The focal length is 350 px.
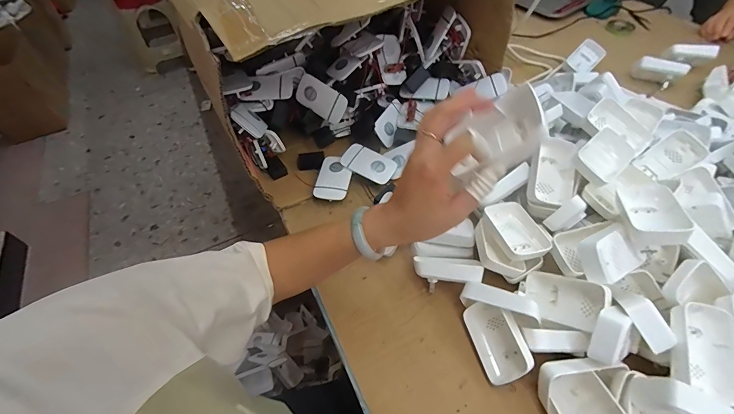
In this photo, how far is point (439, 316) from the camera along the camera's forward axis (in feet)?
1.567

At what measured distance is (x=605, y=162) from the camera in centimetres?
47.8

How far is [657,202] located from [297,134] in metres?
0.586

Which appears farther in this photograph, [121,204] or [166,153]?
[166,153]

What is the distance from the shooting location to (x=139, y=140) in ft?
6.164

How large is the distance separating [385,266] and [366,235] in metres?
0.178

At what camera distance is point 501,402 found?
41.1 centimetres

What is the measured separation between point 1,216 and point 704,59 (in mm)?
2580

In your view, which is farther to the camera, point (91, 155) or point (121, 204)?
point (91, 155)

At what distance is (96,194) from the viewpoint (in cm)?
167.4

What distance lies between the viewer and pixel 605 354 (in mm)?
370

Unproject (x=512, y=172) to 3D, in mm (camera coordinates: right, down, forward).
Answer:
(216, -51, 518)

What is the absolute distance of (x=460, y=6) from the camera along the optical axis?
719mm

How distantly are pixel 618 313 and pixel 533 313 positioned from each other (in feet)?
0.278

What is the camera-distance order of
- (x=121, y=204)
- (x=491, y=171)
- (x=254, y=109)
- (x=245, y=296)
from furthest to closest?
1. (x=121, y=204)
2. (x=254, y=109)
3. (x=245, y=296)
4. (x=491, y=171)

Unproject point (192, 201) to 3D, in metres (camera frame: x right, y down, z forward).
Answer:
(-0.818, -0.025, 1.634)

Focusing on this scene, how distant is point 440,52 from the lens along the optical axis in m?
0.704

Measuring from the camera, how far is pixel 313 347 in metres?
1.049

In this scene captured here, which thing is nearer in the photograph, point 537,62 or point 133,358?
point 133,358

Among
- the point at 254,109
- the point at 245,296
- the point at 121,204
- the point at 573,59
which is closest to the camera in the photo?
the point at 245,296

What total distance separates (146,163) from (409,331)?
1852mm

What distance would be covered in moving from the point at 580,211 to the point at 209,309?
1.513 ft

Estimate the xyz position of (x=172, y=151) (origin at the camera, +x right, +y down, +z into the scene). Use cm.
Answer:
(-103.6, -29.7, 185.7)
